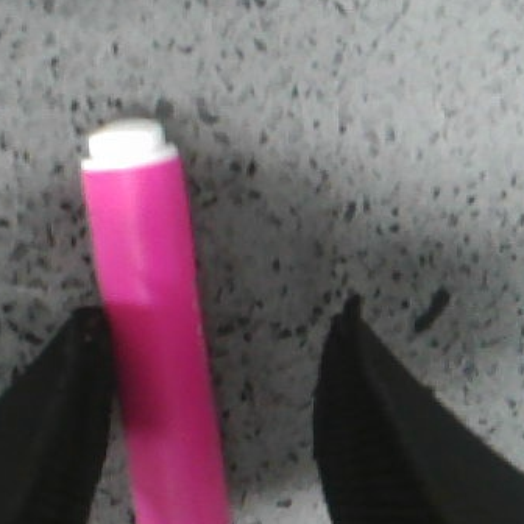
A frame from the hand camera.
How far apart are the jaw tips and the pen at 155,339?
0.5 in
